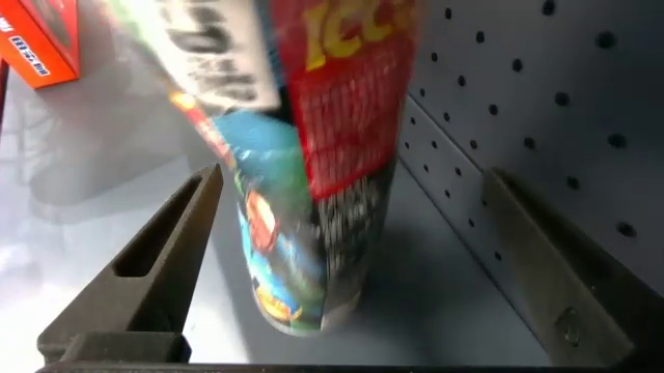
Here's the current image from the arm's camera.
Tell me which of the point at 626,200 and the point at 180,297 sits nearer to the lens. The point at 180,297, it seems.
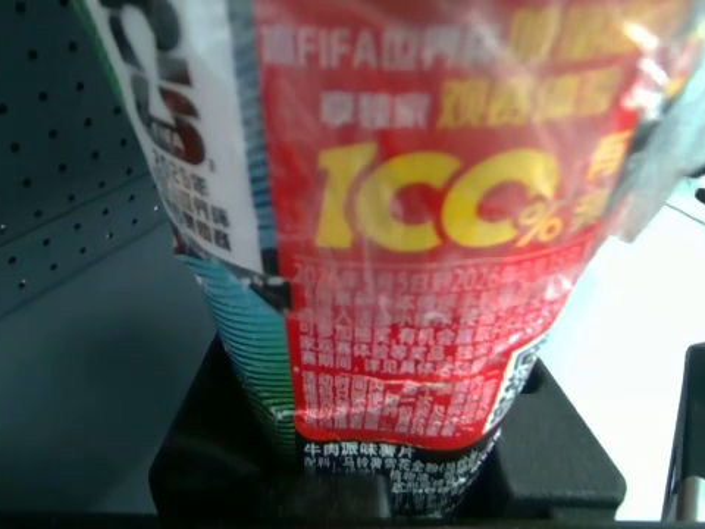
Tell me which of the point at 99,375 and the point at 138,294 sits nearer to the lens. The point at 99,375, it seems.
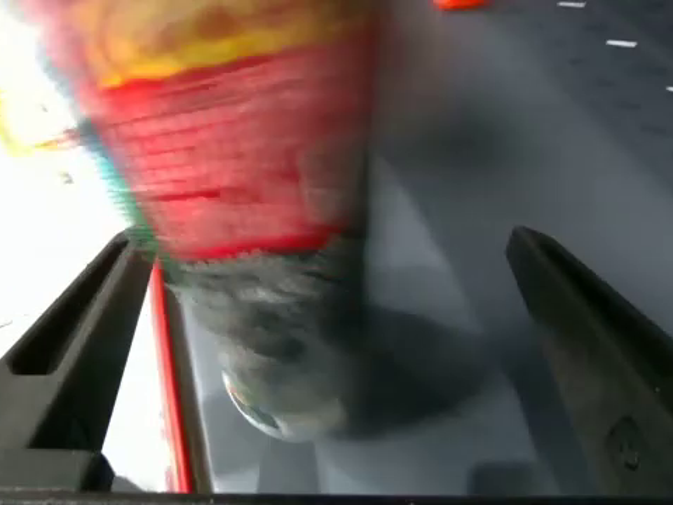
Tell me which of the point at 37,431 and the point at 610,163 sits nearer to the lens. The point at 37,431, it seems.
